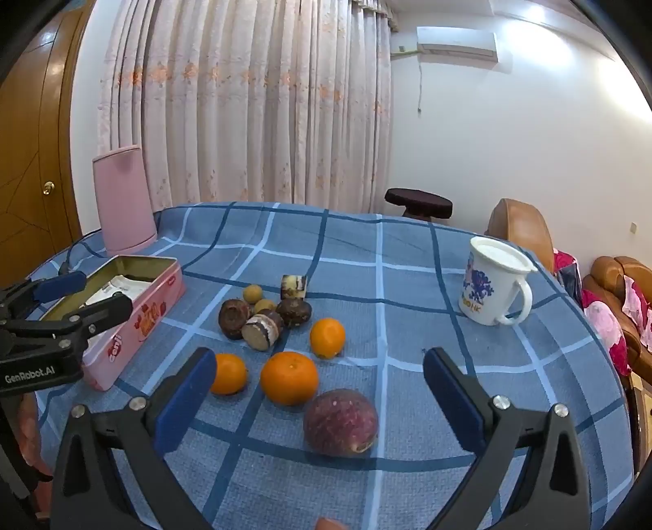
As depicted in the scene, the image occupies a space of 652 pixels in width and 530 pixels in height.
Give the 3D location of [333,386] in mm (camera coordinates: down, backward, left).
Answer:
(95, -207, -14)

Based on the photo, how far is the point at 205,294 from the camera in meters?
0.316

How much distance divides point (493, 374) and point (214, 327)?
0.315 metres

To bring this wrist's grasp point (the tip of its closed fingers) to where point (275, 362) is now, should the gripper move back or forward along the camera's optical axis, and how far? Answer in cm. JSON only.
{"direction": "forward", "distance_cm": 5.7}

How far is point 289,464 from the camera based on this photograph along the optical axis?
0.463 feet

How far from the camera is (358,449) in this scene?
12.8cm

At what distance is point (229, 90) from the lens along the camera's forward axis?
986mm

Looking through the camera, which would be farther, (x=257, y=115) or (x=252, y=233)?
(x=257, y=115)

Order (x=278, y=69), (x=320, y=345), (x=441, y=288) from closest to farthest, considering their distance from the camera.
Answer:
(x=320, y=345)
(x=441, y=288)
(x=278, y=69)

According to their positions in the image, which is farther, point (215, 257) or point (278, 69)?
point (278, 69)

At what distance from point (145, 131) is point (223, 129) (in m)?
0.440

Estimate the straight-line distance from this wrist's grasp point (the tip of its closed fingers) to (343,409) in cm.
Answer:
4.7

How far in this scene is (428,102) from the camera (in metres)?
1.830

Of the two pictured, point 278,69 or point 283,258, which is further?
point 278,69

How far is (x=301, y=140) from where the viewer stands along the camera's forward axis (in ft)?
4.696

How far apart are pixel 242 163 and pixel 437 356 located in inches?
54.92

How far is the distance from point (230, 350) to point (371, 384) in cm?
14.2

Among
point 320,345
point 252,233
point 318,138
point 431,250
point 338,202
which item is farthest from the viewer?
point 338,202

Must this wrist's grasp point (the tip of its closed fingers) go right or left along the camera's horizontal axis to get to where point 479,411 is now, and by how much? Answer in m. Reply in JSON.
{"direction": "right", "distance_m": 0.050}

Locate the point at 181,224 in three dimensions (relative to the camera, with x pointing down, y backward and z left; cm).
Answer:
(-12.5, -49.5, 31.1)

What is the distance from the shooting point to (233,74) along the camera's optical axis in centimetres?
94.1

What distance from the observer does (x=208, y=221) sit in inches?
19.09

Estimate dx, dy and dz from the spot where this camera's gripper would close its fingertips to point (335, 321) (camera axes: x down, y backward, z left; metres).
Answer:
(0.004, -0.112, -0.015)

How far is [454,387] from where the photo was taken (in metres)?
0.075

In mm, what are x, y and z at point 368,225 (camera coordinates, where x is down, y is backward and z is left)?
(-99, -447, -92)

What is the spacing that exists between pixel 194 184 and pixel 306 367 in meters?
1.178

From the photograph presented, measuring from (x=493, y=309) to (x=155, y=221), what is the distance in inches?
28.19
